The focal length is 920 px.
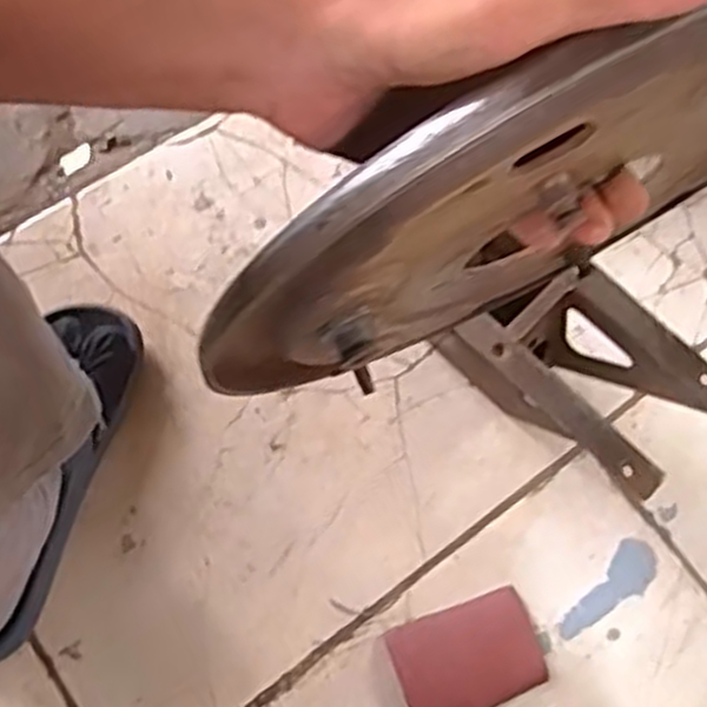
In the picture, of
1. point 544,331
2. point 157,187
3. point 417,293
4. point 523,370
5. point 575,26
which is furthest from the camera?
point 157,187

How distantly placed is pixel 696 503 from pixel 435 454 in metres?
0.203

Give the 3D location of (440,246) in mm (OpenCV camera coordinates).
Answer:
(30, -37, 315)

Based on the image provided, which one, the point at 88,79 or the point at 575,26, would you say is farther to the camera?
the point at 88,79

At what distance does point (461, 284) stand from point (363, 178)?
0.565 feet

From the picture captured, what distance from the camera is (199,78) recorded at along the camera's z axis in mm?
252

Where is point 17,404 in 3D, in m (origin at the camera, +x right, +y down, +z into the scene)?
(-0.177, 0.026, 0.498)

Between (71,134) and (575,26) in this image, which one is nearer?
(575,26)

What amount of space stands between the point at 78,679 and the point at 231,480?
0.167 meters

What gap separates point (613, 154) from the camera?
1.014ft

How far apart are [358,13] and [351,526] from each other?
50.9 centimetres

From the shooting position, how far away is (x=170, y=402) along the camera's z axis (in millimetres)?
711

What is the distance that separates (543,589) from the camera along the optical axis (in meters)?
0.682

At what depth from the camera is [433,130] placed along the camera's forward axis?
0.763 feet

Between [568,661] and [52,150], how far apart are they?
57.5 cm

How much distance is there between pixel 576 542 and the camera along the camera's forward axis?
690 millimetres

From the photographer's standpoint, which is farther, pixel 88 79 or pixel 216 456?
pixel 216 456

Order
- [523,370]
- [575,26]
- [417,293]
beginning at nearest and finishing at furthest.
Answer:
[575,26] < [417,293] < [523,370]

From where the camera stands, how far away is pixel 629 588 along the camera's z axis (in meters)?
0.681

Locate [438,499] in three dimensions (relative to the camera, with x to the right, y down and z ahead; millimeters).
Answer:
(65, 109, 699)

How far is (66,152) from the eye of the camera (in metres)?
0.778

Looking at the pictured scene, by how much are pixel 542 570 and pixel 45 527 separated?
1.148ft

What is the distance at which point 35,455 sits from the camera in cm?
53.3
